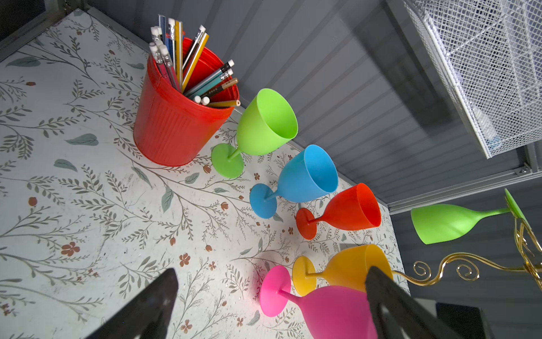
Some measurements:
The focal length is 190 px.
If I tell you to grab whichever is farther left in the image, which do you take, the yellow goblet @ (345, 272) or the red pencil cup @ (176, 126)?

the red pencil cup

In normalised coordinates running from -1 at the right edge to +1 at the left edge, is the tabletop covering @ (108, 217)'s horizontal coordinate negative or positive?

positive

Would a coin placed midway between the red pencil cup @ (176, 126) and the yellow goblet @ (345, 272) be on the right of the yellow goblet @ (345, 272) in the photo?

no

